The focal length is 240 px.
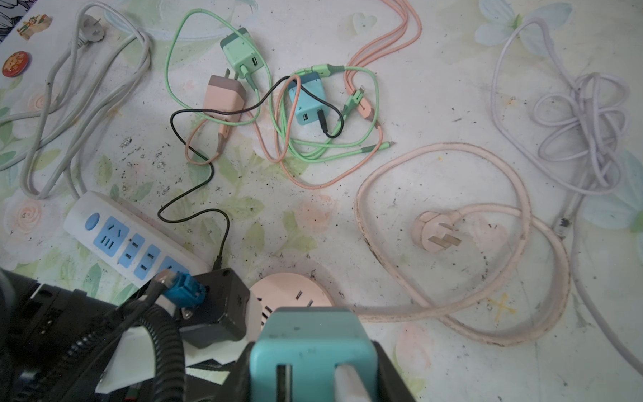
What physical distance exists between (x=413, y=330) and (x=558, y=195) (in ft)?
0.64

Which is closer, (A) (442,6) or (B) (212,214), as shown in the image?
(B) (212,214)

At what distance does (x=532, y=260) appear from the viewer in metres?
0.24

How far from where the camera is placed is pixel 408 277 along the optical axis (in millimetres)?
243

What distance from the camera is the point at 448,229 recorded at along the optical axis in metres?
0.22

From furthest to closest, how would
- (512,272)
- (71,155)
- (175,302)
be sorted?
(71,155), (512,272), (175,302)

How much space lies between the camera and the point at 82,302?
5.64 inches

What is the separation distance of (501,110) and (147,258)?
0.42m

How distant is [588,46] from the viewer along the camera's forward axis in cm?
30.0

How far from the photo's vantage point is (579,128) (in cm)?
27.2

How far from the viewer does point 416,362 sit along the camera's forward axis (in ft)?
0.72

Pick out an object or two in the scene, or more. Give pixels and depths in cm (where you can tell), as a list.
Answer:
- grey cord (69, 101)
- three-pin plug (436, 234): 22.5 cm
- white power strip (132, 239): 25.6 cm
- socket (292, 288): 22.3 cm
- teal plug (311, 340): 7.4 cm
- lilac cable (579, 127)

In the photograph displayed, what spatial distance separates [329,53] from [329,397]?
36.0 centimetres

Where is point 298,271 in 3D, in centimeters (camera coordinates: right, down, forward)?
(-2.6, 7.2, 25.5)

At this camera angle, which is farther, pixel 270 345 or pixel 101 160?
pixel 101 160

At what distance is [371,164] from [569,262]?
0.675ft

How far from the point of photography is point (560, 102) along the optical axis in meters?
0.28

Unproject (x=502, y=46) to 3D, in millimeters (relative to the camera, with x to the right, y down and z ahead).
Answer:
(218, -174, 312)
